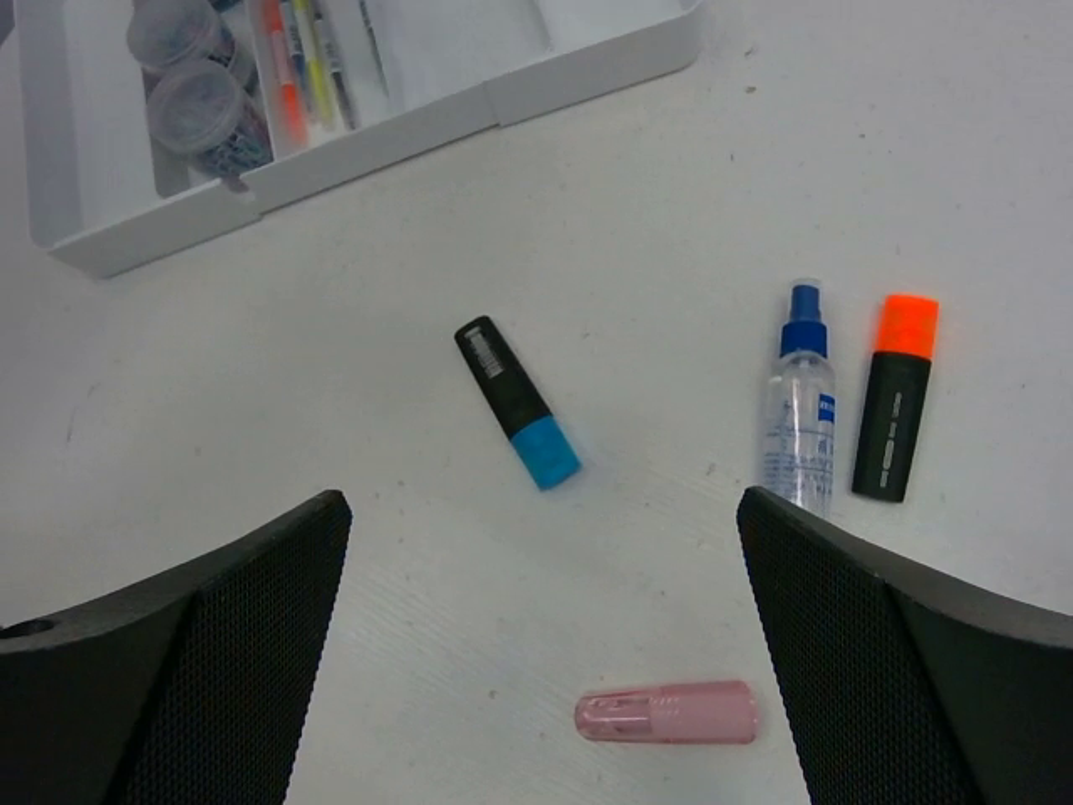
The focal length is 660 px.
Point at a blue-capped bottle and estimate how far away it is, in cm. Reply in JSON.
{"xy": [798, 415], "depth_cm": 31.8}
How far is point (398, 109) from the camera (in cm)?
43.0
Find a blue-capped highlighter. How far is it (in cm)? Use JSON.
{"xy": [523, 415], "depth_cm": 35.3}
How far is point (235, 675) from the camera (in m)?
0.10
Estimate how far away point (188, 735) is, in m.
0.08
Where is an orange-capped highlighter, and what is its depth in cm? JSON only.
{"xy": [899, 373], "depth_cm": 32.5}
